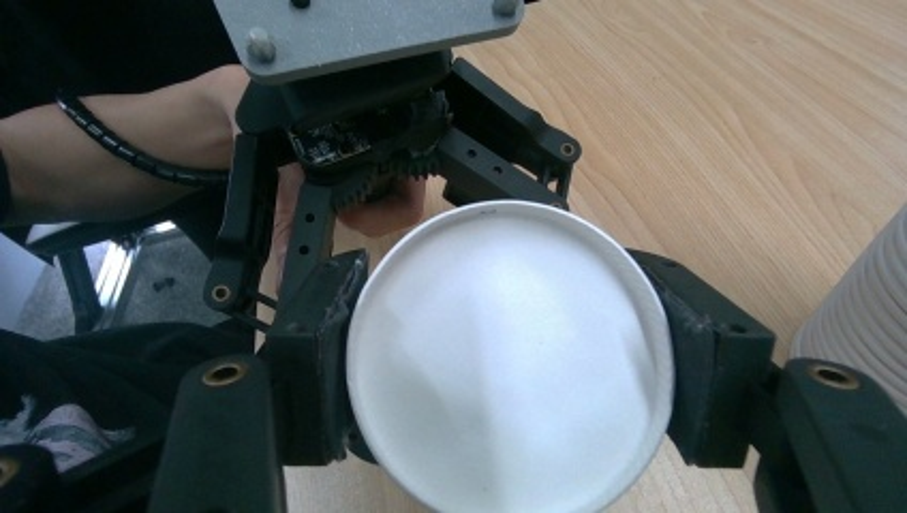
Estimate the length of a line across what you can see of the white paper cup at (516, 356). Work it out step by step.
Real size ≈ 5.2 cm
Edge pixels: (349, 356), (670, 356)
Size in the image = 670 − 349 = 321 px
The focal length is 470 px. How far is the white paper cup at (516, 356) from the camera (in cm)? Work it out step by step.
Depth = focal length × real size ÷ size in the image = 470 × 5.2 ÷ 321 = 7.6 cm
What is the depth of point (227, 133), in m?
0.246
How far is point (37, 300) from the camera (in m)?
1.194
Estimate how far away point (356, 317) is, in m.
0.077
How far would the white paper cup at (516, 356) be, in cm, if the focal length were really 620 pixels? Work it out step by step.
Depth = focal length × real size ÷ size in the image = 620 × 5.2 ÷ 321 = 10.0 cm
